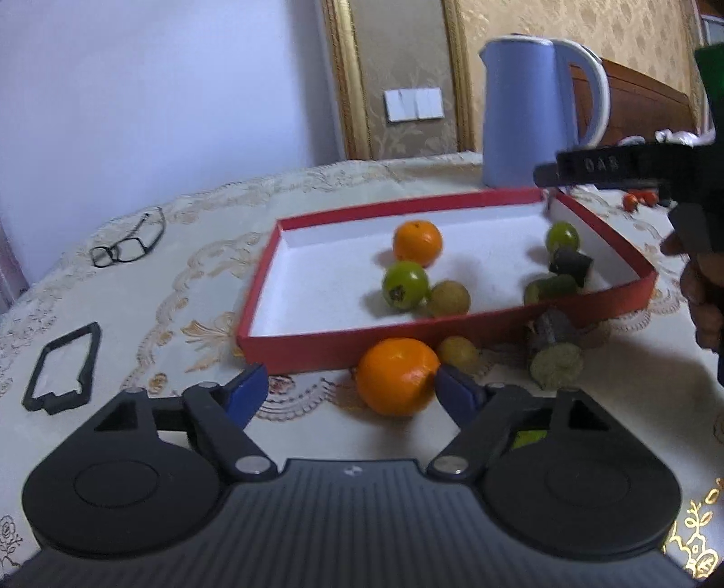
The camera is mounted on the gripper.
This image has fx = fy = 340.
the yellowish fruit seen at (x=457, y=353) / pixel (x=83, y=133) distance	110.3 cm
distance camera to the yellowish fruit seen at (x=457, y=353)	17.4 cm
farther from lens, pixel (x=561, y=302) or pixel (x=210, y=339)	pixel (x=210, y=339)
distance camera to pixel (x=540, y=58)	31.0 cm
